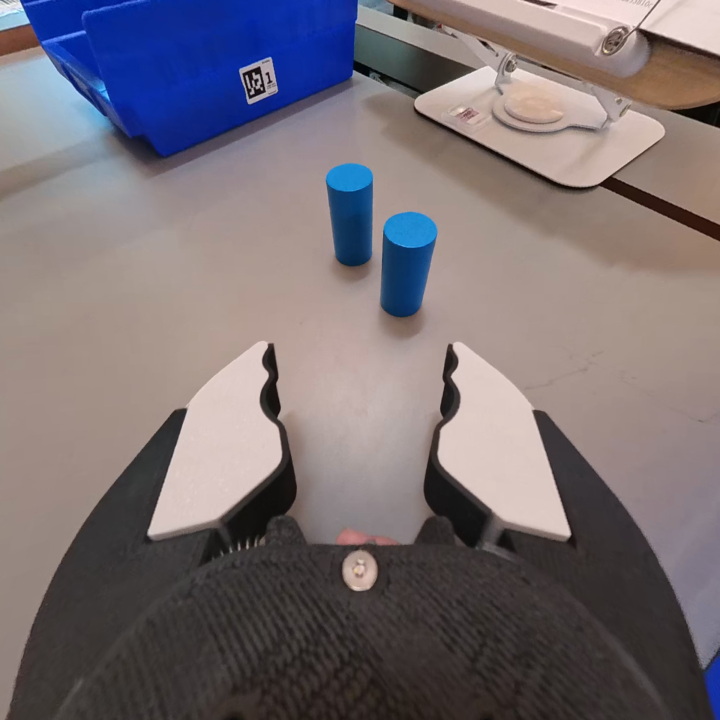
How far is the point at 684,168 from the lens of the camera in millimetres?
284

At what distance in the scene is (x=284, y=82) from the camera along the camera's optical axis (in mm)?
339

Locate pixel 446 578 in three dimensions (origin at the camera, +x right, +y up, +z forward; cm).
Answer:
(1.4, -3.5, 4.9)

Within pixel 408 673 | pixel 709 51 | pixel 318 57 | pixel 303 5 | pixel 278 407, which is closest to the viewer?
pixel 408 673

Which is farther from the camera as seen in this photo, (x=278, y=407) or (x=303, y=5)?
(x=303, y=5)

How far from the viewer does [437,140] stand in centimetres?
31.7

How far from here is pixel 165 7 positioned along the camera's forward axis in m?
0.24

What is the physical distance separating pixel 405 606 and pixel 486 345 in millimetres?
178

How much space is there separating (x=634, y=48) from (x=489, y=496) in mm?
260

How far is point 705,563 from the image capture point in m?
0.14

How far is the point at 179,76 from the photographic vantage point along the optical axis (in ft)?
0.90

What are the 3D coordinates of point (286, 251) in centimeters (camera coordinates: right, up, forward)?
(-6.0, 8.8, 24.5)

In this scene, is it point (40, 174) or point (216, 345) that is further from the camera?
point (40, 174)

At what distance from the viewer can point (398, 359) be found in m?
0.20

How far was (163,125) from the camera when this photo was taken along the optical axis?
0.29m

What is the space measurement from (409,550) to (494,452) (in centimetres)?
3.5

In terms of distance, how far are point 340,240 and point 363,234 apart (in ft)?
0.06

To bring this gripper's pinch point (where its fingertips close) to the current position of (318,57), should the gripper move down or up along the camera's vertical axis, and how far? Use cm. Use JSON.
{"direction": "up", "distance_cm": 33.8}

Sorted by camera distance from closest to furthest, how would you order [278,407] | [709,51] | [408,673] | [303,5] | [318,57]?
[408,673]
[278,407]
[709,51]
[303,5]
[318,57]

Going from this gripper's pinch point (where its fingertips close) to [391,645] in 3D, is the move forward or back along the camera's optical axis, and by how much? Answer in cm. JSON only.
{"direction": "back", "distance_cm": 10.3}

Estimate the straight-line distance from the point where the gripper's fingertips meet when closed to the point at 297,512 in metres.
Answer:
0.09

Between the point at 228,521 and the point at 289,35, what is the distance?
445 mm

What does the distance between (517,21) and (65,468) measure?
1.264 ft

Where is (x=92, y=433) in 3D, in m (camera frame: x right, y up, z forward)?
(-0.156, -0.043, 0.176)

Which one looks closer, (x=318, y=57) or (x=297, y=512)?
(x=297, y=512)

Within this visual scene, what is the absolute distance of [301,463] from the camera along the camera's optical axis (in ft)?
0.55

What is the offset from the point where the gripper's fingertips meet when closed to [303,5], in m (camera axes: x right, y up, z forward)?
(-0.057, 0.344, 0.154)
